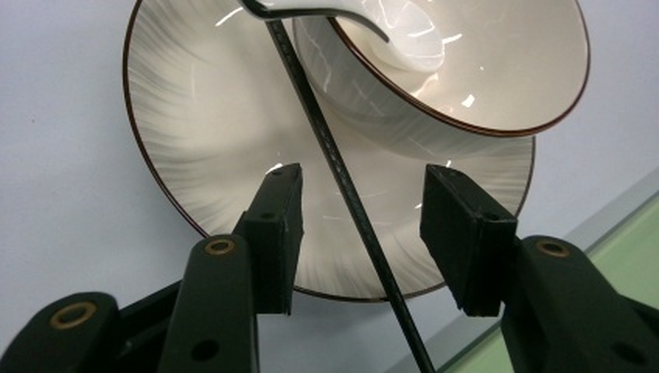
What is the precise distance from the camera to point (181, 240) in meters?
0.135

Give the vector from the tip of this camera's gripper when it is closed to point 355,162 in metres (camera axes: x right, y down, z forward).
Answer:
(0.002, -0.013, 0.048)

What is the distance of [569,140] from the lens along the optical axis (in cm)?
21.8

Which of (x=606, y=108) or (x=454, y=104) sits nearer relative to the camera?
(x=454, y=104)

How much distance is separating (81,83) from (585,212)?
27.5 centimetres

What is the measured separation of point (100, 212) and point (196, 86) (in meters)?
0.063

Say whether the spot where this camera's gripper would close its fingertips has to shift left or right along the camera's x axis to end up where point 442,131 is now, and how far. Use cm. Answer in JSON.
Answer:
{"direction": "right", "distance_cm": 2.4}

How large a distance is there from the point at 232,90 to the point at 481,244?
0.401ft

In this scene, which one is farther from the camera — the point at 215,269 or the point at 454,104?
the point at 454,104

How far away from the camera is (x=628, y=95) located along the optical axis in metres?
0.251

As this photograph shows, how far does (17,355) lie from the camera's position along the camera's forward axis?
0.049 metres

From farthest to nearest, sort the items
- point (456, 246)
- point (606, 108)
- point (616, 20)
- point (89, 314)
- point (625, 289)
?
1. point (616, 20)
2. point (606, 108)
3. point (625, 289)
4. point (456, 246)
5. point (89, 314)

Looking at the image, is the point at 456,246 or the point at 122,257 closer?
the point at 456,246

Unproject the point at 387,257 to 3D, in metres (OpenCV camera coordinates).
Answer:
(0.025, 0.030, 0.145)

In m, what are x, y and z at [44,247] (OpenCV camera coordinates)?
(-0.104, 0.022, 0.122)

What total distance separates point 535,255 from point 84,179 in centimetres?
15.3

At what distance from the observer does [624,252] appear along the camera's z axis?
200 mm

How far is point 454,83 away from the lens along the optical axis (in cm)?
16.5

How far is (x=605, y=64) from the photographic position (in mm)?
253

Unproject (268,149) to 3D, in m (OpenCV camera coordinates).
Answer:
(-0.027, -0.016, 0.149)

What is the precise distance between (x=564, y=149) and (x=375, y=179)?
142mm

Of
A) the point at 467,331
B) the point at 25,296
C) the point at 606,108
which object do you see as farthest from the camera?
the point at 606,108

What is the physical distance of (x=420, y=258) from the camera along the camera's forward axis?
0.473 ft

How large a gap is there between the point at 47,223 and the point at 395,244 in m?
0.137

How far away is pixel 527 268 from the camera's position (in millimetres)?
67

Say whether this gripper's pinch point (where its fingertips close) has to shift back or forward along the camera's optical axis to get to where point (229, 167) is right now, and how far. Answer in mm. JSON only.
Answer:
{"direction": "forward", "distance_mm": 30}

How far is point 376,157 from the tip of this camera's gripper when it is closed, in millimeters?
55
